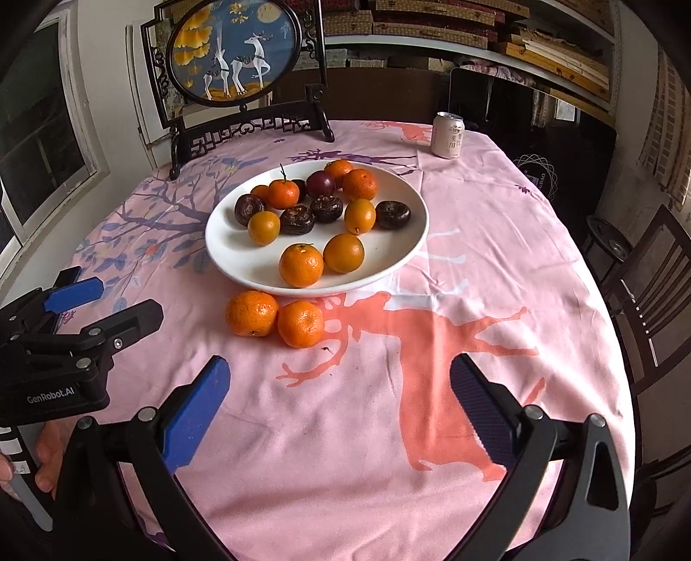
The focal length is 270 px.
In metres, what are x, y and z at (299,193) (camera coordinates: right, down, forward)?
(-0.051, -0.107, 0.306)

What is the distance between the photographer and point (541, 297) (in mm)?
226

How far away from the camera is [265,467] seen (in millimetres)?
146

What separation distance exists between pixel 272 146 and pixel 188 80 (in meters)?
0.273

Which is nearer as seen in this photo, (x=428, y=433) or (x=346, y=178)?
(x=428, y=433)

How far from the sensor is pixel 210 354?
20.8cm

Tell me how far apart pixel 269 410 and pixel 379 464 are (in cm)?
8.9

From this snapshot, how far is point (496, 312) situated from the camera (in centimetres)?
22.3

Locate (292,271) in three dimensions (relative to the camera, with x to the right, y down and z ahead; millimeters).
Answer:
(-42, -9, 225)

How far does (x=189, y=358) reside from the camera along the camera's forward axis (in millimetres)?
204

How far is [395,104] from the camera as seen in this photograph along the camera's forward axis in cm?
98.8

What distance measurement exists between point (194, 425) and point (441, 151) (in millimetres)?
554

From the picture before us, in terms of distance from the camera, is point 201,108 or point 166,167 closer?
point 166,167

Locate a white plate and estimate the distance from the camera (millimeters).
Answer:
[242, 253], 280 millimeters

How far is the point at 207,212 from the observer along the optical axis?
1.175 feet

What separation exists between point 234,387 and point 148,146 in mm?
1594

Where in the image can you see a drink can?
(448,134)

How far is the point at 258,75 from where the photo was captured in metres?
0.438

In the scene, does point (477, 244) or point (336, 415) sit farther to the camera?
point (477, 244)
